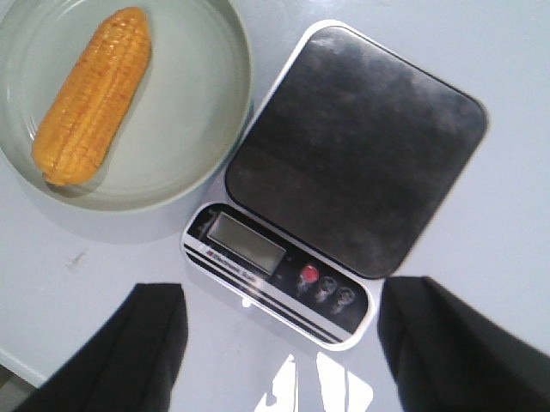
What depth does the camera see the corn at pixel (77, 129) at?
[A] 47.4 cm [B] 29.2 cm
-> B
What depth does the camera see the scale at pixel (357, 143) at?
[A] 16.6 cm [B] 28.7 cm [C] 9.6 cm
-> B
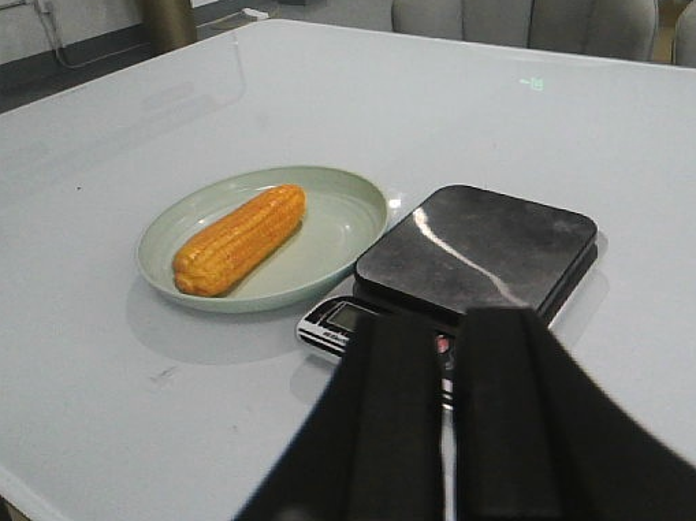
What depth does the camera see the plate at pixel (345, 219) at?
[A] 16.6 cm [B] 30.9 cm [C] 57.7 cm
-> C
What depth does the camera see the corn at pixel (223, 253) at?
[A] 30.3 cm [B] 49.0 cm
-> B
